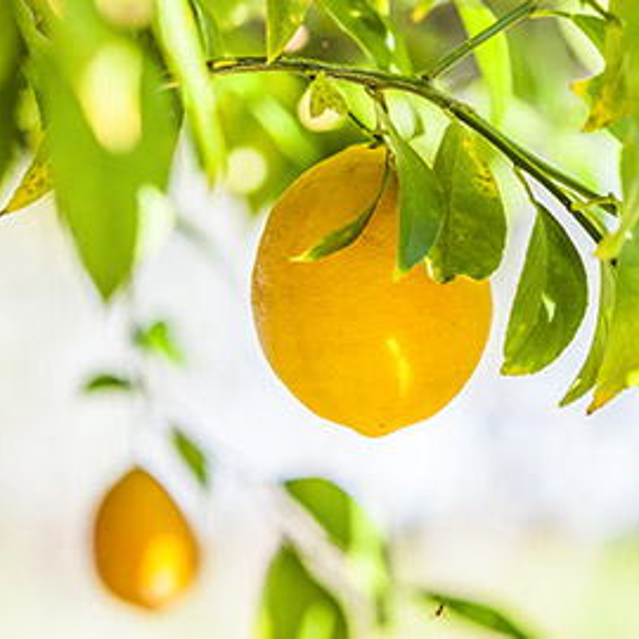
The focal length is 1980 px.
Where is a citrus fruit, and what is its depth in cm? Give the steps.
Position in the image: (360, 306)
Opposite edges: (299, 178), (417, 420)
Apparent size = sqrt((417 - 299)**2 + (420 - 178)**2) = 269 px
True size ~ 7.9 cm
Depth = focal length * true size / apparent size = 1980 * 7.9 / 269 = 58.1 cm
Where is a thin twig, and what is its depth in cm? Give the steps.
Position in the image: (446, 105)
Opposite edges: (209, 62), (611, 209)
Apparent size = sqrt((611 - 209)**2 + (209 - 62)**2) = 428 px
True size ~ 11.7 cm
Depth = focal length * true size / apparent size = 1980 * 11.7 / 428 = 54.1 cm
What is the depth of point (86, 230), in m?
0.345
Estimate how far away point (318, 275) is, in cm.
57.8
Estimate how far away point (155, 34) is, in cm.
39.5
